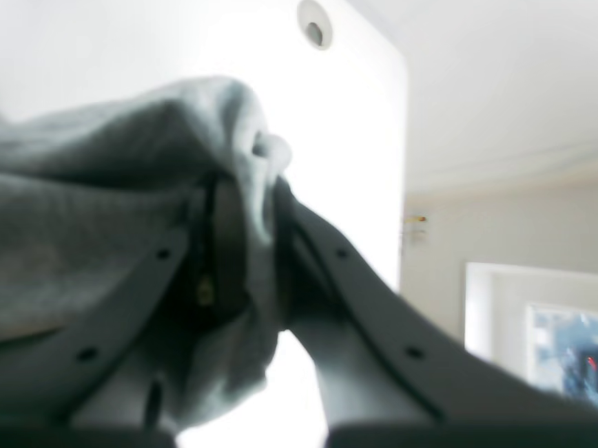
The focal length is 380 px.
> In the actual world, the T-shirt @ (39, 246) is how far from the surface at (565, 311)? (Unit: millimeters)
~1482 millimeters
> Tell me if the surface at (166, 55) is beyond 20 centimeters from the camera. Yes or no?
Yes
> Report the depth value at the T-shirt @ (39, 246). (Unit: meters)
~0.113 meters
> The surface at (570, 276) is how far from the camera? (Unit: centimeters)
~123.6 centimeters
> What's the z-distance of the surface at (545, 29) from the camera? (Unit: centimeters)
~67.5 centimeters
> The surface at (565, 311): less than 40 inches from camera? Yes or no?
No
